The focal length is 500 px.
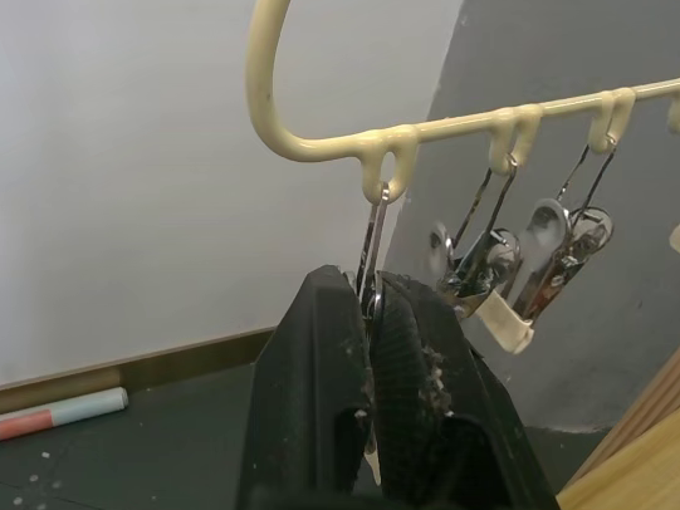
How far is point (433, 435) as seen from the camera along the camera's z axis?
6.4cm

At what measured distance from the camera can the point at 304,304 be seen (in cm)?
8.1

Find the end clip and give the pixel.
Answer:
[373, 239]

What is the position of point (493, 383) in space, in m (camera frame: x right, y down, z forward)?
(0.021, 0.018, 0.071)

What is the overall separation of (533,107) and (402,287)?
67 millimetres

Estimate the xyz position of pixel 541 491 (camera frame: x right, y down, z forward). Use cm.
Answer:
(2.5, 3.0, 6.3)

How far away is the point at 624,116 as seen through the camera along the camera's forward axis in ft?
0.510

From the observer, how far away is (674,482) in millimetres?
338

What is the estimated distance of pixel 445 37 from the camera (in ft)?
2.960

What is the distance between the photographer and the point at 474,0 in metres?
0.826

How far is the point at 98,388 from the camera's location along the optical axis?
0.950 meters

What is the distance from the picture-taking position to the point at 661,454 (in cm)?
35.5
